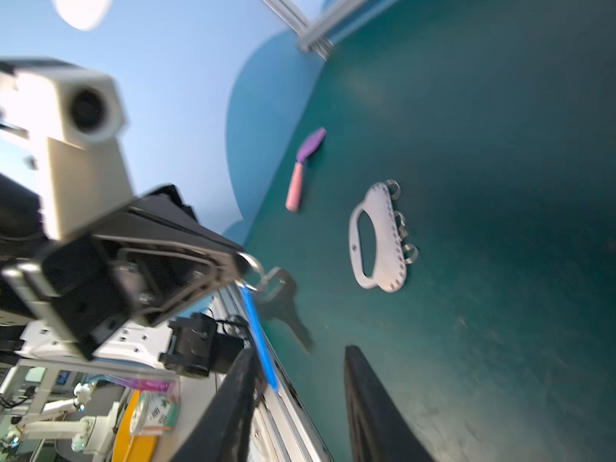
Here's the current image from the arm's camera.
| depth order point (318, 129) vs point (499, 325) - farther | point (318, 129) |
| depth order point (469, 210) vs point (397, 132) - farther | point (397, 132) |
| depth order point (495, 310) vs point (427, 287) - farther | point (427, 287) |
| camera-to-point (102, 445) distance (inches) | 40.3 |
| dist point (397, 132) to point (318, 129) (inches) | 10.3 |
